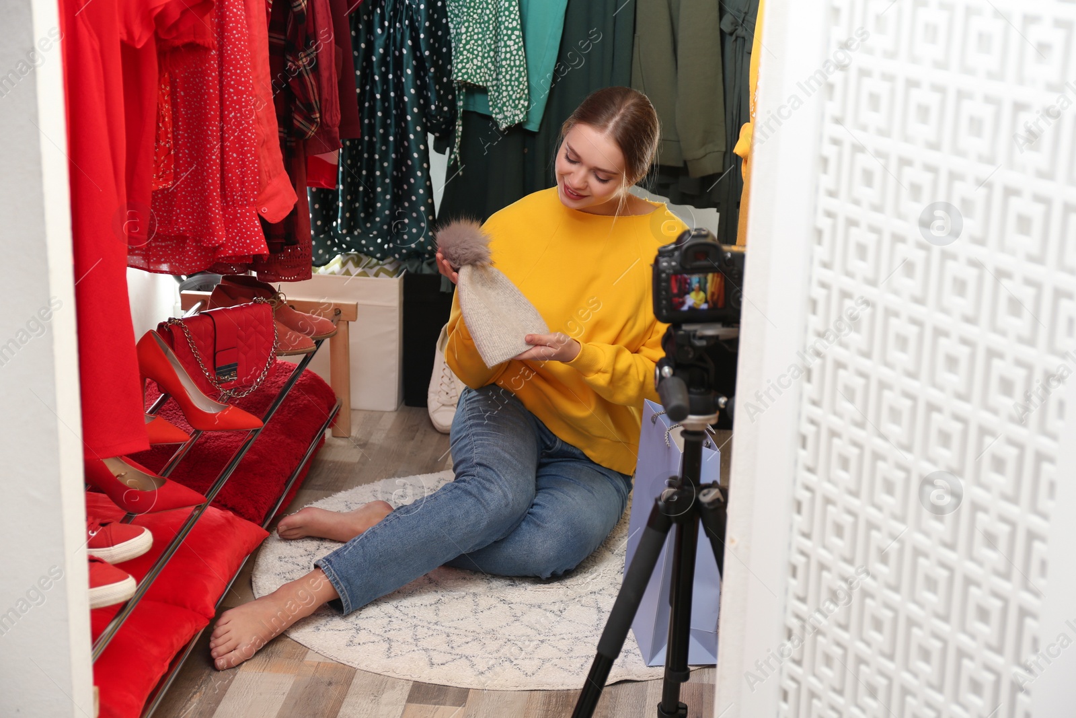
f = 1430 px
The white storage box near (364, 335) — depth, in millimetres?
3491 mm
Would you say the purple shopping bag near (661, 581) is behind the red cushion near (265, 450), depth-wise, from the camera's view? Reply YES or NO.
NO
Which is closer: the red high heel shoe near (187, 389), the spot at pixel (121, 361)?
The spot at pixel (121, 361)
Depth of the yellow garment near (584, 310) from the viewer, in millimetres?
2611 mm
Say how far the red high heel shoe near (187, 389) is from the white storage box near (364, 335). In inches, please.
40 in
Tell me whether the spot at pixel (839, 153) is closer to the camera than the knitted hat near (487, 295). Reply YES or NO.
YES
